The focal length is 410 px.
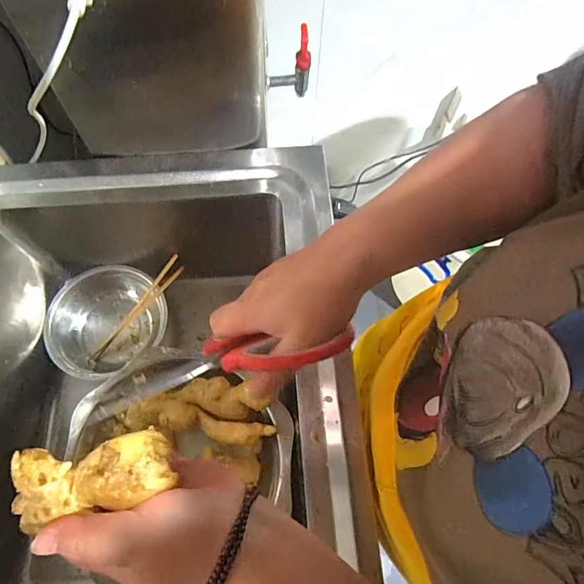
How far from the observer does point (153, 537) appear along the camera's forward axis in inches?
8.57

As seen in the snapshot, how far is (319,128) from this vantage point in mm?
1142

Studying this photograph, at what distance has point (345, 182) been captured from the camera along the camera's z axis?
1.315m

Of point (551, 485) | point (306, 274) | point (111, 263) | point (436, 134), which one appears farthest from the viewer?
point (436, 134)

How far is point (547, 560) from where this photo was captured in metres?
0.176

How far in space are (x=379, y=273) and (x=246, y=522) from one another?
6.99 inches

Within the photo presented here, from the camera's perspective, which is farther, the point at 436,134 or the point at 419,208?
the point at 436,134

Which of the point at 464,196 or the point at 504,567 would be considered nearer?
the point at 504,567

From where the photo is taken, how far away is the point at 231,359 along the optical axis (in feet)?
0.883

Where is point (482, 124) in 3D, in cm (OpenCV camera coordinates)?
(13.3, -11.9, 30.3)

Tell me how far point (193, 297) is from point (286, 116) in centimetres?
59.7

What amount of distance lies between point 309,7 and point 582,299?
828 mm

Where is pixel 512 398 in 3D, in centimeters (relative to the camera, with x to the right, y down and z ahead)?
(10.5, 5.1, 21.1)

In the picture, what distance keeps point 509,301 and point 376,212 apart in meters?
0.100

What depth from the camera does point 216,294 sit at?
78.0 cm

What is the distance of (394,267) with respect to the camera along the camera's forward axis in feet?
0.982

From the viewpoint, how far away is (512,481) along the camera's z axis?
19.7 centimetres

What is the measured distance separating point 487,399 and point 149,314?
2.092ft

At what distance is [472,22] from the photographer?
0.932 m

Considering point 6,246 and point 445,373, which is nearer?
point 445,373

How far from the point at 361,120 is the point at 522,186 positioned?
0.922 metres

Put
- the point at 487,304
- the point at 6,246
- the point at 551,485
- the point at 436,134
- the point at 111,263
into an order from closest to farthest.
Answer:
the point at 551,485
the point at 487,304
the point at 6,246
the point at 111,263
the point at 436,134

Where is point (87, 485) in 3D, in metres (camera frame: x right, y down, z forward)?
(-0.115, 0.107, 0.224)
